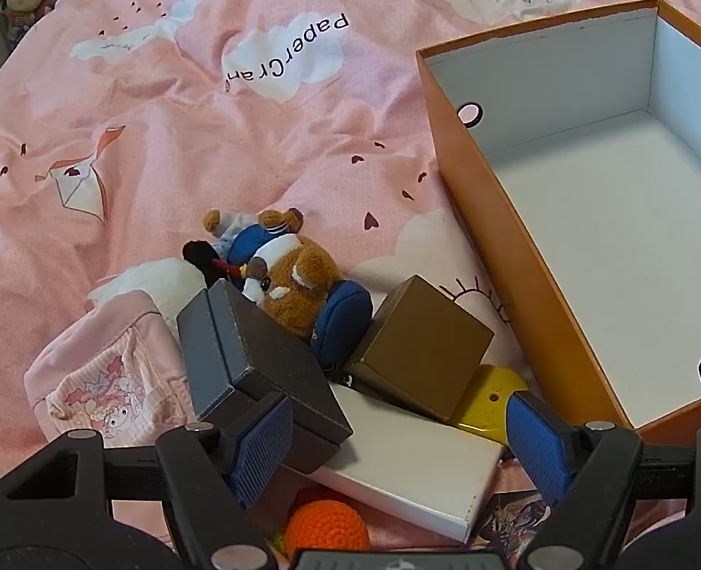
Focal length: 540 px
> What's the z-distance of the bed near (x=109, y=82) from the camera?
About 0.535 meters.
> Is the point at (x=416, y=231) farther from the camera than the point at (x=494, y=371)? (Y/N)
Y.
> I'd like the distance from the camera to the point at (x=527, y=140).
About 0.395 meters.
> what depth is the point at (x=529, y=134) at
About 0.392 meters.
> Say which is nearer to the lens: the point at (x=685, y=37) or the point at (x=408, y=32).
The point at (x=685, y=37).
